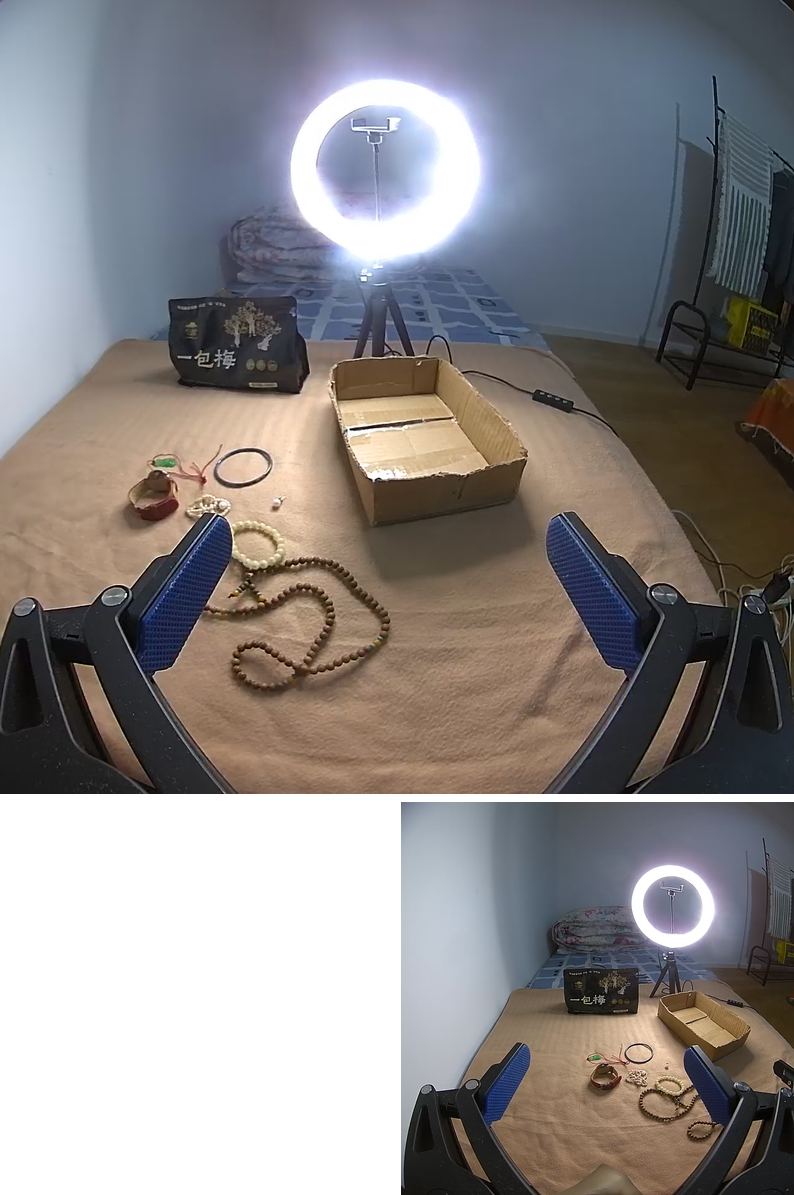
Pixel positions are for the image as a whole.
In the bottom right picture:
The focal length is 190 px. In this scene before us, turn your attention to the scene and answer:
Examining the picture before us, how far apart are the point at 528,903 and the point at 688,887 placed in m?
0.790

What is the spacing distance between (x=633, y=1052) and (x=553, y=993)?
42.6cm

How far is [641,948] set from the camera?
132.2 cm

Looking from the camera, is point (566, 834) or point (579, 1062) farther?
point (566, 834)

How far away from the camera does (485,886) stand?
18.00 inches

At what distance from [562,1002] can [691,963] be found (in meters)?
0.850

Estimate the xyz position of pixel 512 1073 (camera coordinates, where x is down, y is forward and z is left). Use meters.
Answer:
(0.041, 0.088, 0.046)

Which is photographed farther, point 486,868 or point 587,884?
point 587,884

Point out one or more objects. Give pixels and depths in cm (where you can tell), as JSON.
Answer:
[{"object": "clothes rack", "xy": [792, 904]}, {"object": "tan blanket", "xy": [556, 1032], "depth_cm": 52.2}, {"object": "black snack bag", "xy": [601, 991], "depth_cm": 57.6}, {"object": "brown-strap watch", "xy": [605, 1076], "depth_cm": 38.0}, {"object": "tripod", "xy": [671, 967], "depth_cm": 56.4}, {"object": "rolled quilt", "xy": [598, 929], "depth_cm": 122.2}]

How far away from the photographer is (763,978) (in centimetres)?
146.2

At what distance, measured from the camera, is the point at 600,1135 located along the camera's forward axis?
25.9 centimetres

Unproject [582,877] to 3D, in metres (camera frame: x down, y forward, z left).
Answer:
(-1.091, 1.418, 0.143)

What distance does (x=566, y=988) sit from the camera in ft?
1.899

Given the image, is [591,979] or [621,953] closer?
[591,979]

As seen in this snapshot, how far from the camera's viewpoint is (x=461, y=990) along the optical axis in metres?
0.406

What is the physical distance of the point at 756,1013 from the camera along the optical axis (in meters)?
0.510

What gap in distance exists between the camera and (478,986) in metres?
0.487

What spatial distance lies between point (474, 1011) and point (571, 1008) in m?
0.311
